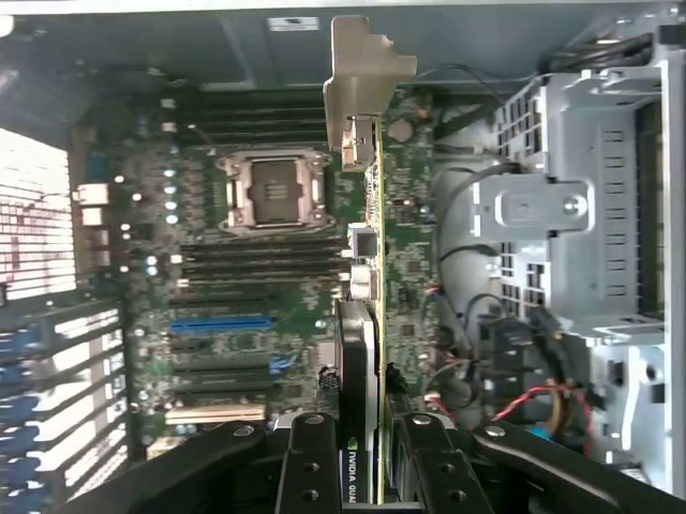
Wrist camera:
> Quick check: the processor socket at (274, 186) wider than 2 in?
yes
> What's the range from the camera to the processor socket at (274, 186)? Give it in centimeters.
37.8 cm
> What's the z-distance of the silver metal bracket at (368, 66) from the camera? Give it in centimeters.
12.8 cm
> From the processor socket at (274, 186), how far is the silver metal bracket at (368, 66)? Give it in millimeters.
259 mm
